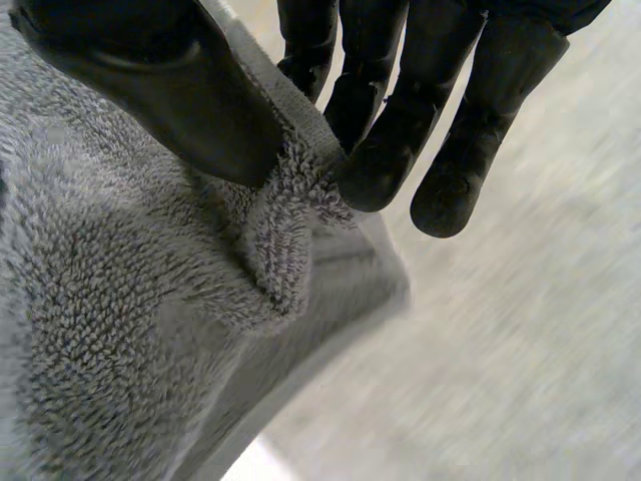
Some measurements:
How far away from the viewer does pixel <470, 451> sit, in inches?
20.4 in

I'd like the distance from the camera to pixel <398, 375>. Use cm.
56.0 cm

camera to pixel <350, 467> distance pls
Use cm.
55.3 cm

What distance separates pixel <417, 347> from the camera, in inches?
22.1 in

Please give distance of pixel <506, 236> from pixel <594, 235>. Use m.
0.111 m

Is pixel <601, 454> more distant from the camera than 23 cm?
yes

